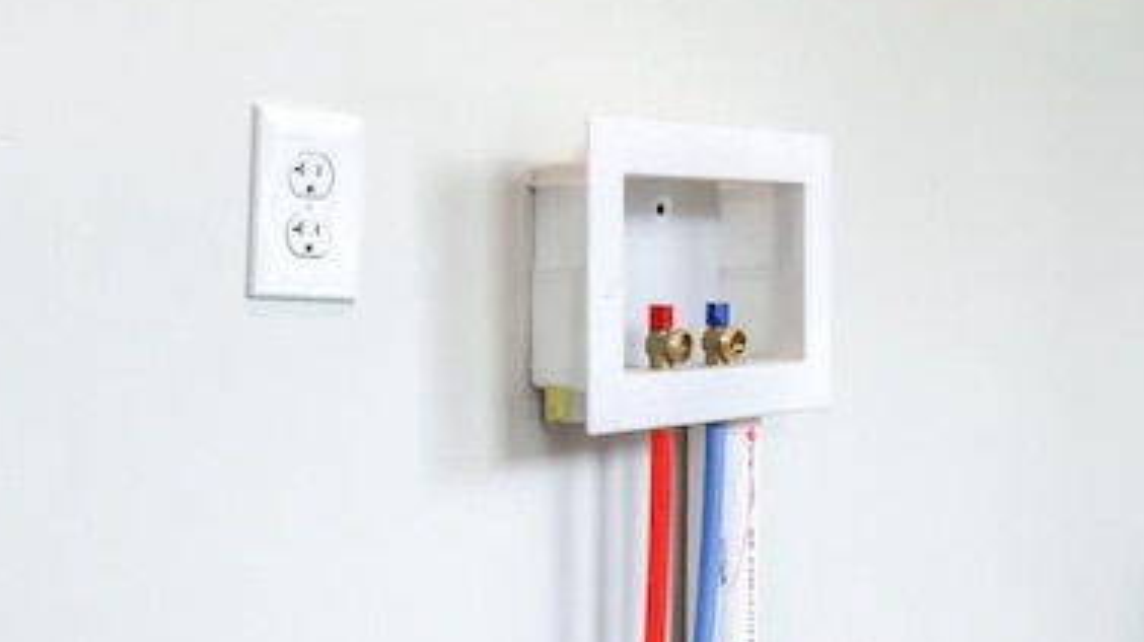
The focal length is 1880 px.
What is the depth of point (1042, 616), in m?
1.768
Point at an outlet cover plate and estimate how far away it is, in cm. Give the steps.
Position in the image: (305, 205)
Edge pixels: (302, 299), (305, 108)
Size in the image = √((305 - 302)² + (299 - 108)²) = 191 px
Actual size ≈ 11.4 cm
Distance = focal length × actual size / size in the image = 1880 × 11.4 / 191 = 112.2 cm
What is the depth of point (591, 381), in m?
1.178
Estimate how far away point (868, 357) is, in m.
1.547
